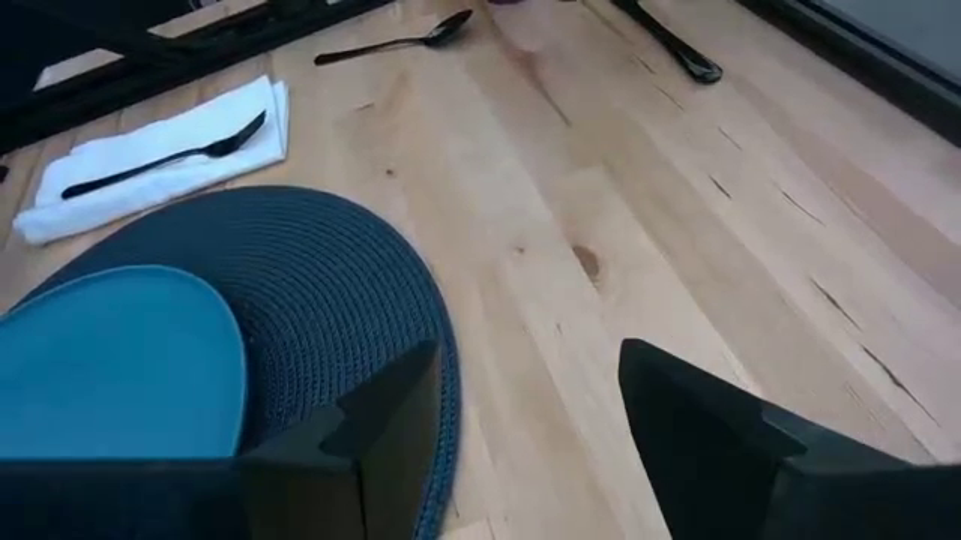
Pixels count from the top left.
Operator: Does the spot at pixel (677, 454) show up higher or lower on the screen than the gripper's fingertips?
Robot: The spot at pixel (677, 454) is lower in the photo.
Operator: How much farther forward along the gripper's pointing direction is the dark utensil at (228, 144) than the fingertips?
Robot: 35 centimetres.
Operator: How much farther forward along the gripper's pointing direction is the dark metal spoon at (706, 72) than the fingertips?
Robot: 29 centimetres.
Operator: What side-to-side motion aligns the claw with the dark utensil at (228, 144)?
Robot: It comes to 24 centimetres to the left.
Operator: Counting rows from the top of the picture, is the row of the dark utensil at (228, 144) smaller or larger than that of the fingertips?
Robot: The row number is smaller for the dark utensil at (228, 144).
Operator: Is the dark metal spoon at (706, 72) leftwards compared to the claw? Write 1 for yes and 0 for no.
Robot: 0
